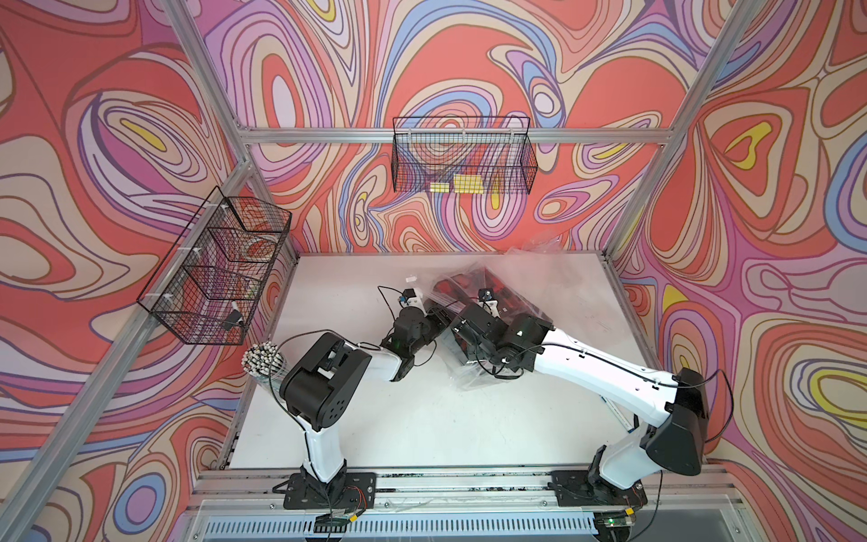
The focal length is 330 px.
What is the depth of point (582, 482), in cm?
75.1
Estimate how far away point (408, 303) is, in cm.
86.6
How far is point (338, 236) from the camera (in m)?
1.209
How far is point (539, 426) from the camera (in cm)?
88.7
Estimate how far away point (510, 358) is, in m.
0.514
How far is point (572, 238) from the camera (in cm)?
123.2
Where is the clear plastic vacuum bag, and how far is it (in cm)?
(489, 320), 57.8 cm
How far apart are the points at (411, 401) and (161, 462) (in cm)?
53.4
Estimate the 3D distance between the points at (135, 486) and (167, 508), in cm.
11.4
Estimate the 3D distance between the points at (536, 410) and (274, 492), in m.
0.649
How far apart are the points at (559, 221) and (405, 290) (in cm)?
63.9
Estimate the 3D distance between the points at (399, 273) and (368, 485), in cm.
61.6
